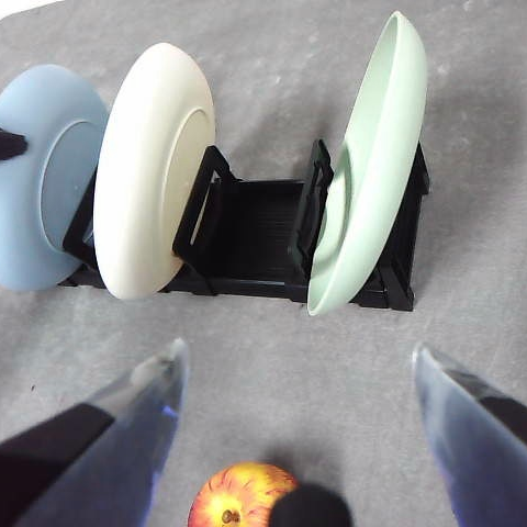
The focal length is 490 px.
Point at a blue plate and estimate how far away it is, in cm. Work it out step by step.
Position in the image: (25, 197)
Edges: (12, 289), (54, 66)
Size in pixels = √((54 − 12)² + (289 − 66)²) = 227 px
Actual size ≈ 18.3 cm
Distance = focal length × actual size ÷ size in pixels = 490 × 18.3 ÷ 227 = 39.5 cm
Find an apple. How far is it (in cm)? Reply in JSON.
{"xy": [238, 499], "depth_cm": 29.3}
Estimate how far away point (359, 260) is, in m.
0.260
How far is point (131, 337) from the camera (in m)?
0.455
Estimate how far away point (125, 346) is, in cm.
45.3
